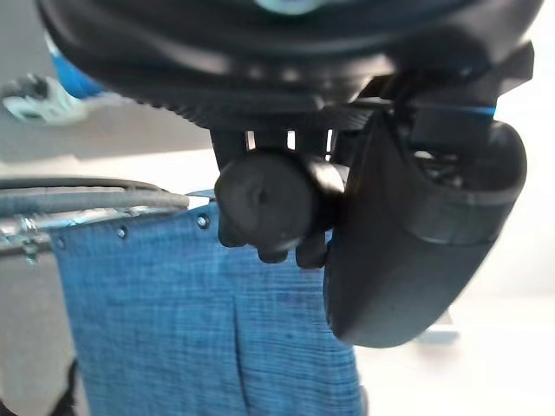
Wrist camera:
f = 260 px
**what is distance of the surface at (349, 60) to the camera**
4.7 centimetres, roughly.

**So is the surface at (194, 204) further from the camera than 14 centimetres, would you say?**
yes

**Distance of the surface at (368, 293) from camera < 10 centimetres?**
yes

